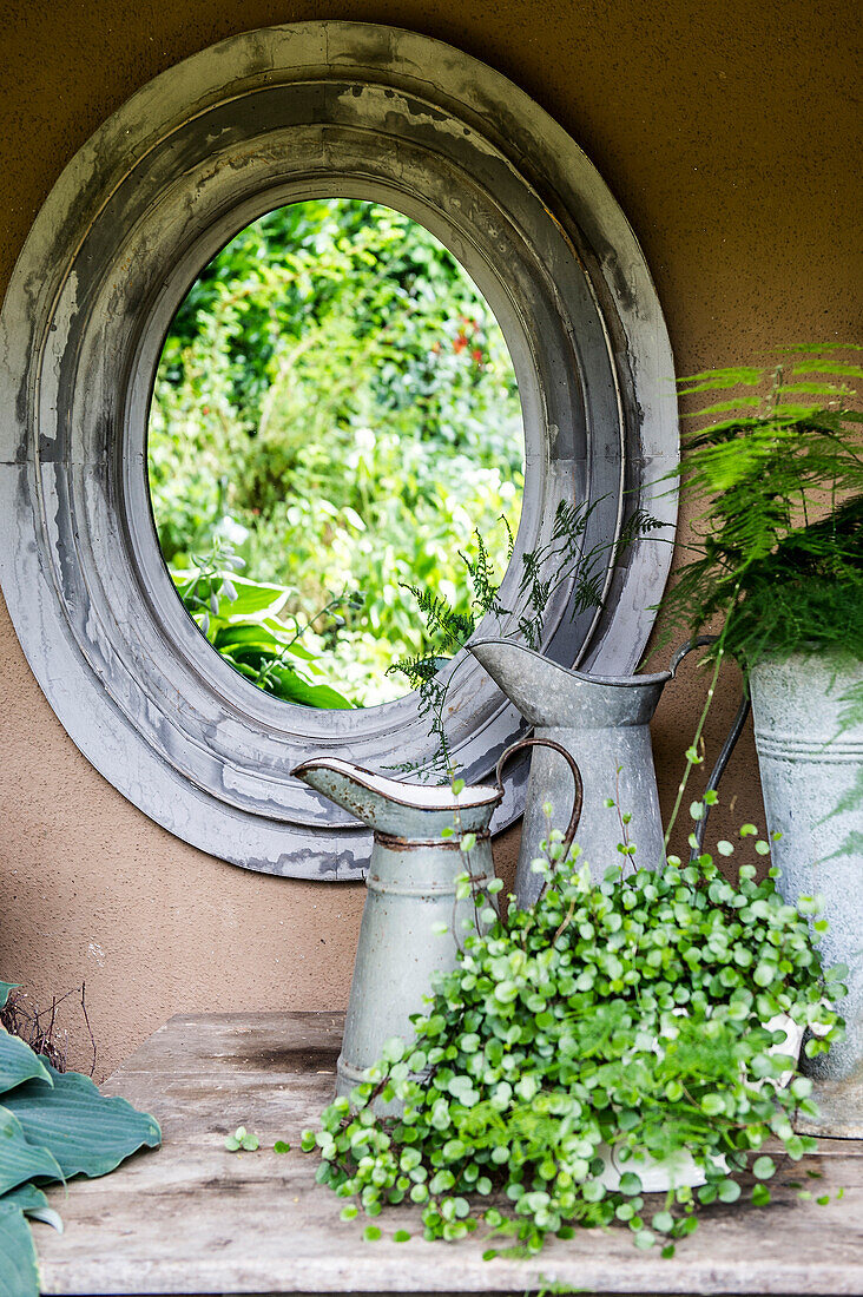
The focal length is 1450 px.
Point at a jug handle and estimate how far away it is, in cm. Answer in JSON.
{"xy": [725, 744], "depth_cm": 150.7}
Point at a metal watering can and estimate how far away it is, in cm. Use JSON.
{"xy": [412, 891], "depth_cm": 141.8}
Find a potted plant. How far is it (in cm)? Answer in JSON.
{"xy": [796, 633], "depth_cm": 135.6}
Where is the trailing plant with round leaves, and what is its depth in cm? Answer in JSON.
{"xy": [594, 1058], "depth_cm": 127.3}
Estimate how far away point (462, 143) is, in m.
1.745
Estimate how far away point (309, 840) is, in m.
1.819
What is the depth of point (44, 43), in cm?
181.5
